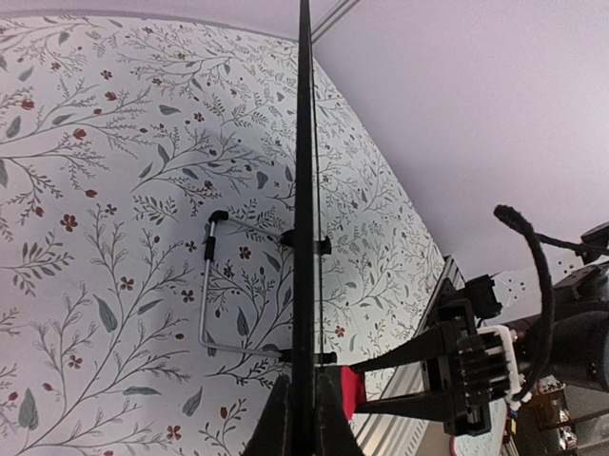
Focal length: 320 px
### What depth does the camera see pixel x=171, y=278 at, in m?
The camera is 0.296 m from pixel x=171, y=278.

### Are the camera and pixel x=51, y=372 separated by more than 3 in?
yes

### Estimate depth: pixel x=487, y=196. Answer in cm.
The camera is 71.0 cm from pixel x=487, y=196.

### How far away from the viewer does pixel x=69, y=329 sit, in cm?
The depth is 20.9 cm.

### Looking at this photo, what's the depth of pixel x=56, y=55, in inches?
It's about 11.4 in away.

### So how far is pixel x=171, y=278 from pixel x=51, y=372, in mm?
They're about 147 mm apart.

